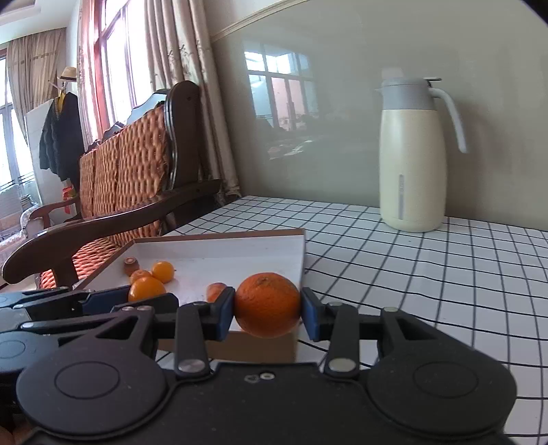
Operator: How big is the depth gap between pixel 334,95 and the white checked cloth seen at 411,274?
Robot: 22.3 cm
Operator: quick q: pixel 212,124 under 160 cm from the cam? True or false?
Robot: true
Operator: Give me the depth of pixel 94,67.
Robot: 136.1 cm
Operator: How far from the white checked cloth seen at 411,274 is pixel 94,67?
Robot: 234.9 cm
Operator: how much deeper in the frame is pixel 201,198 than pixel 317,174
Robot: 12.6 cm
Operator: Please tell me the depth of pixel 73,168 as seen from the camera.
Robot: 168.3 cm
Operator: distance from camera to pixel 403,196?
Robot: 38.5 cm
